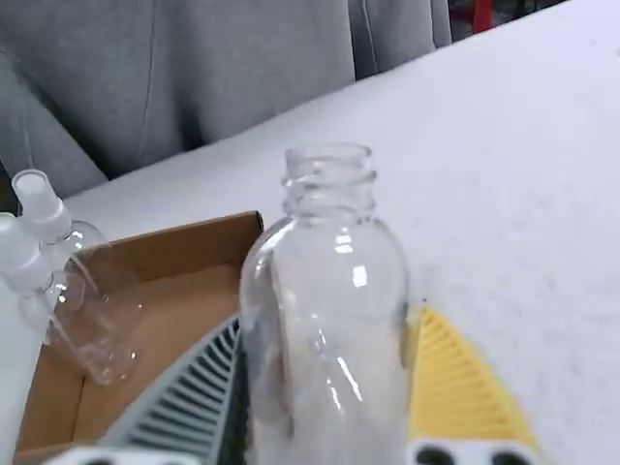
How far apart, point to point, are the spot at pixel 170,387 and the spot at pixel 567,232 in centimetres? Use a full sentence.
The spot at pixel 567,232 lies at a distance from the spot at pixel 170,387 of about 36.1 centimetres.
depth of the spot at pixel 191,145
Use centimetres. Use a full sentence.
The spot at pixel 191,145 sits 50.0 centimetres from the camera.
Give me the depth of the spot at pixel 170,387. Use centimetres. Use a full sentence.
Looking through the camera, the spot at pixel 170,387 is about 9.2 centimetres away.
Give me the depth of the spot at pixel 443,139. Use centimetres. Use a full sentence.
Measured from the camera, the spot at pixel 443,139 is 45.0 centimetres away.
